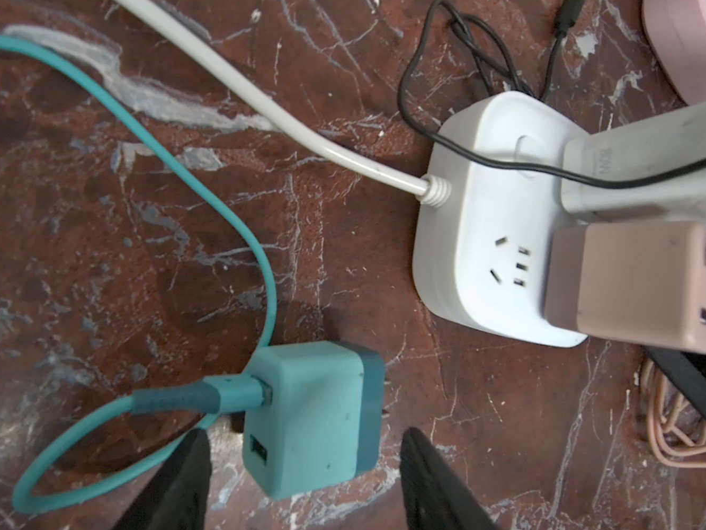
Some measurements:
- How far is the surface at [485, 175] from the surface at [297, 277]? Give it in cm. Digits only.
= 8.6
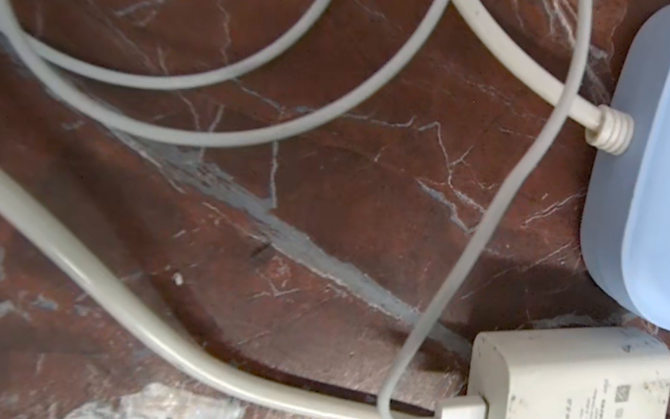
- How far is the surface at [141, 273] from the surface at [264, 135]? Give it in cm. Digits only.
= 4.6
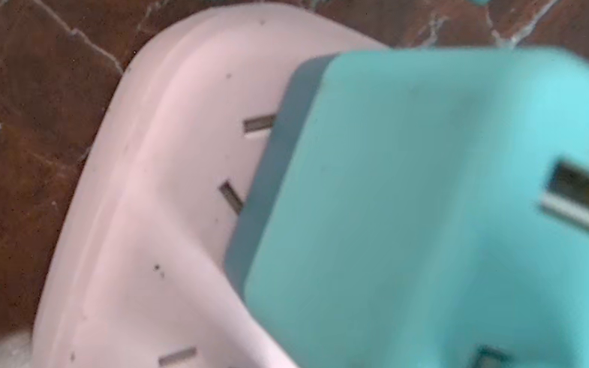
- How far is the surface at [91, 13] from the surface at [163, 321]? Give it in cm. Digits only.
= 6.1
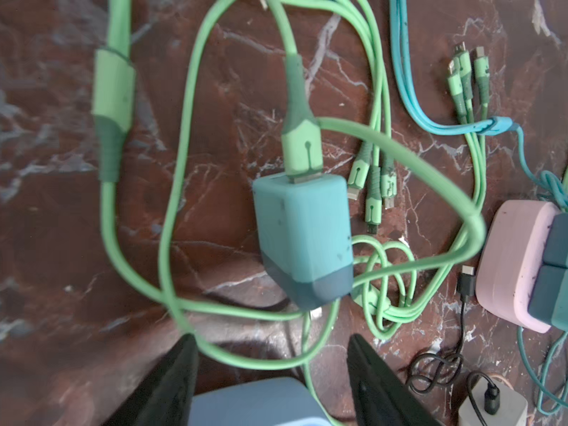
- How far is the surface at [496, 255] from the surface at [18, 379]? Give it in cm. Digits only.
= 30.4
